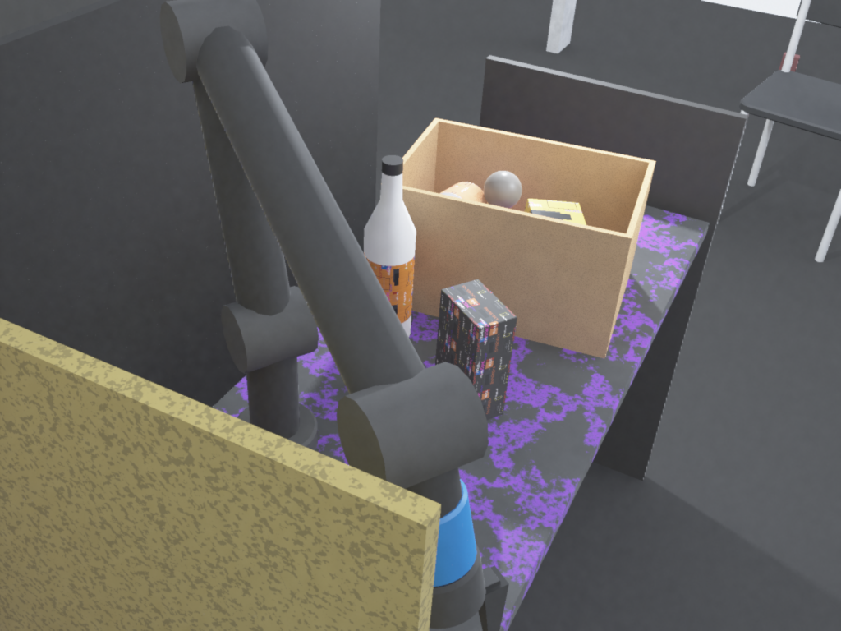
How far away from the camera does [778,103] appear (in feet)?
9.927

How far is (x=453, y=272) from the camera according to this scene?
4.659 feet

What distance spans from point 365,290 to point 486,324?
0.431 meters

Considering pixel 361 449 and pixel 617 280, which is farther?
pixel 617 280

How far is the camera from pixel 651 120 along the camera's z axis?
5.755 ft

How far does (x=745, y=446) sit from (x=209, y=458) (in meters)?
2.017

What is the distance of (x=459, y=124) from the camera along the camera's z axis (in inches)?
61.33

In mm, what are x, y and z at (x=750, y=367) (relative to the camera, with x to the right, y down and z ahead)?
(952, 151, 2624)

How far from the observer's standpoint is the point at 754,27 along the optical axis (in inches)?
199.18

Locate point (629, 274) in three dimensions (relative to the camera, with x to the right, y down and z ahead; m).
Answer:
(0.369, -0.072, 1.605)

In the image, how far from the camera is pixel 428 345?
1.419 meters

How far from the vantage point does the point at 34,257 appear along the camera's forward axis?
1227mm

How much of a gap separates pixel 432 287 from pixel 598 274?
0.268 metres

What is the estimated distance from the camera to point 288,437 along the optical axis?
3.903 ft

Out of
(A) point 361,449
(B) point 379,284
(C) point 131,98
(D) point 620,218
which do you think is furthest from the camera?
(D) point 620,218

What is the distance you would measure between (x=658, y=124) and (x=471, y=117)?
2.224m

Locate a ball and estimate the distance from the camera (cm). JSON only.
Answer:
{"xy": [503, 189], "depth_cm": 145.6}

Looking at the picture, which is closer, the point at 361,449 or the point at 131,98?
the point at 361,449
